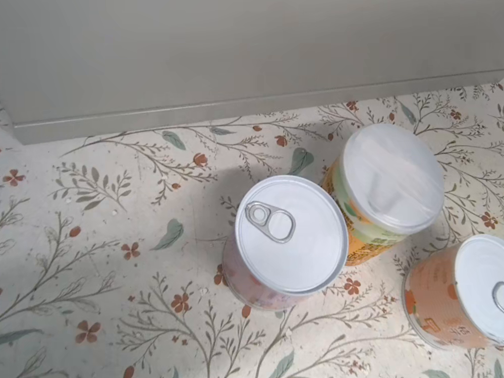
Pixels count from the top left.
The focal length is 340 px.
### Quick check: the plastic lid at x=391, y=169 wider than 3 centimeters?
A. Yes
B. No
A.

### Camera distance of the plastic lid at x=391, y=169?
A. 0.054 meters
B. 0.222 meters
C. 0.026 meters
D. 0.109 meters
B.

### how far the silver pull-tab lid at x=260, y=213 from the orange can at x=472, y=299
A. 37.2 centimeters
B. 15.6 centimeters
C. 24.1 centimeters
B.

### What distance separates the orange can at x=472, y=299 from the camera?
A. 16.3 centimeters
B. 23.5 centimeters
B.

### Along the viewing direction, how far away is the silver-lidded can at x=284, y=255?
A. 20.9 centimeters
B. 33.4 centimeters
A.

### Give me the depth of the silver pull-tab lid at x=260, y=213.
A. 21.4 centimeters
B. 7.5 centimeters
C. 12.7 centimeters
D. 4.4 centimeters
A.

